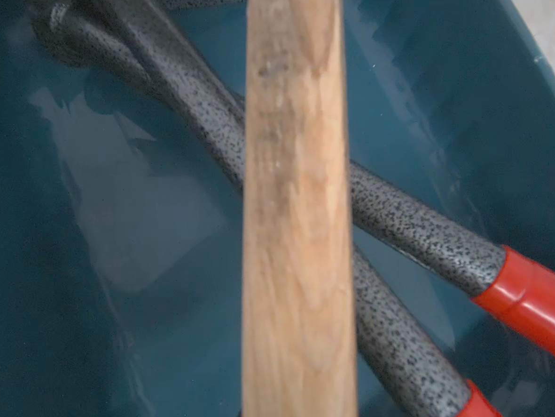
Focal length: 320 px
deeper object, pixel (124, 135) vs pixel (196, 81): pixel (124, 135)
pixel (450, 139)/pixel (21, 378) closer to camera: pixel (21, 378)
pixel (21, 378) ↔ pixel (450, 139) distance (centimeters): 23.5
